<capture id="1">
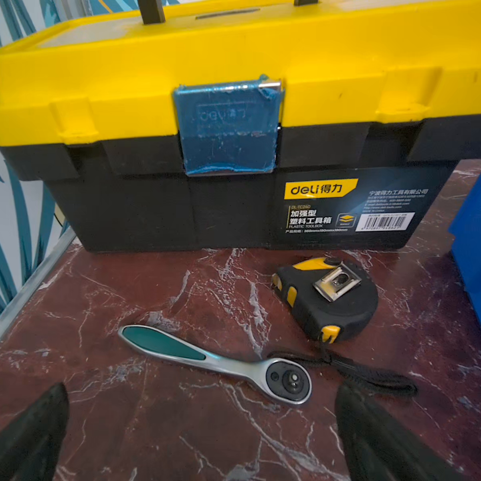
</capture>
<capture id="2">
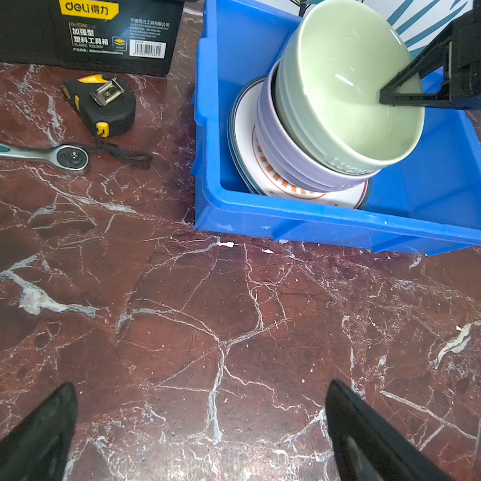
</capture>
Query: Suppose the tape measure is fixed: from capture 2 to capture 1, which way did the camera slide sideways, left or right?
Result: left
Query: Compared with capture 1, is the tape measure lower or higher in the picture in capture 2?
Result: higher
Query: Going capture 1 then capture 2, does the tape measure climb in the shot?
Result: yes
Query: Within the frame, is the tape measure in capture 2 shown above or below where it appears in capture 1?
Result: above
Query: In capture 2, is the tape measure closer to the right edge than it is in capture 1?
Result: no
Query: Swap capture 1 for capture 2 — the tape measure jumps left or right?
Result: left
